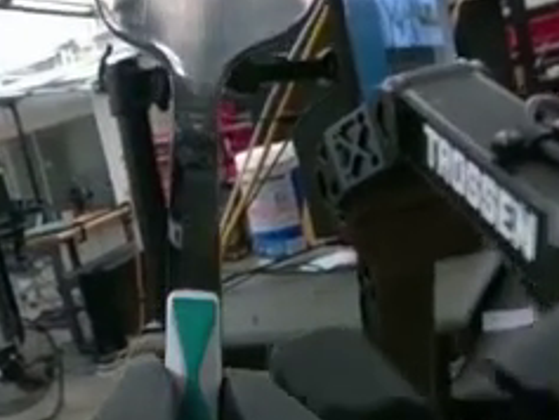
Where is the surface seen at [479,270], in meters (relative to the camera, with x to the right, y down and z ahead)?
(0.270, 0.085, 1.128)

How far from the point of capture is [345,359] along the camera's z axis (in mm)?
185

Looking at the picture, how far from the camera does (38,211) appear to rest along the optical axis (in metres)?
4.840

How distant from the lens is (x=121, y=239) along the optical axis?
16.171ft

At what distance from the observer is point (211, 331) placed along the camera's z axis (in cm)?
10.0

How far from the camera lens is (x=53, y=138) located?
508.2 centimetres

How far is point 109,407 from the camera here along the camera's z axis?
8.5cm

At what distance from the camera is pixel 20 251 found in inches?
172.26

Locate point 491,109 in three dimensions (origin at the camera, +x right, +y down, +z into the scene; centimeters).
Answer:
(8.2, -3.9, 33.0)

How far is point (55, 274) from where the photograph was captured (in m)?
4.527

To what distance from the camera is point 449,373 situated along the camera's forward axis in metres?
0.911

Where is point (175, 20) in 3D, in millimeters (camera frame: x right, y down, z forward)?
(-16, -29, 117)

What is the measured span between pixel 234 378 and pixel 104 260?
4600 millimetres
